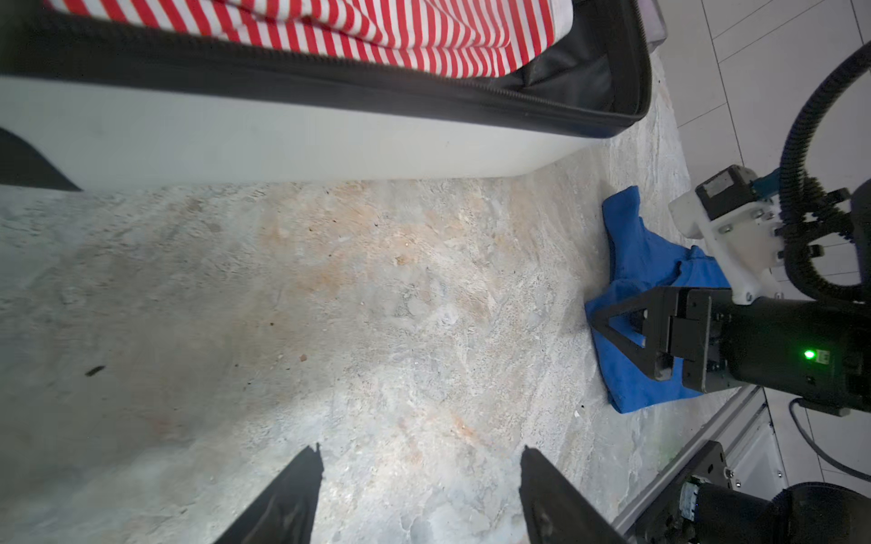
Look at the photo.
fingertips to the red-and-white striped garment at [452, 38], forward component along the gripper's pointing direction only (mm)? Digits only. 180
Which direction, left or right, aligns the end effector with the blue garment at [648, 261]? right
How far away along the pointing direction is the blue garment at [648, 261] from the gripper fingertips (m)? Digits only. 0.277
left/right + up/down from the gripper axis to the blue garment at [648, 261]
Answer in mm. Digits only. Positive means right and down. 279, 51
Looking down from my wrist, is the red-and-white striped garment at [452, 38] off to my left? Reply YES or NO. NO
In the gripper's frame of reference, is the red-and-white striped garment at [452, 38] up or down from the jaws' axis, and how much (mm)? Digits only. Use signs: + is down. -134
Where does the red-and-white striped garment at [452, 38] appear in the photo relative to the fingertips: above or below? above
